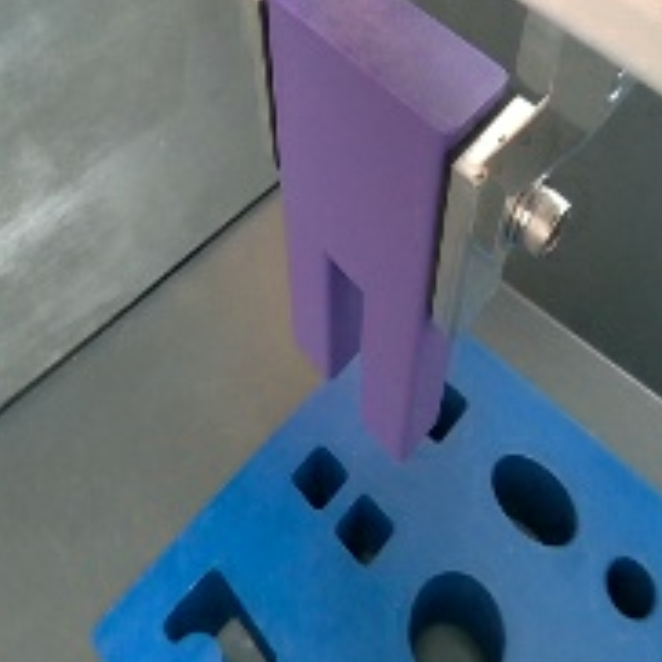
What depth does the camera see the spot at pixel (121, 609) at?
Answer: 271 millimetres
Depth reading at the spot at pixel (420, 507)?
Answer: 284 millimetres
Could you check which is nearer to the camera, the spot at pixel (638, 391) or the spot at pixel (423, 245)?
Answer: the spot at pixel (423, 245)
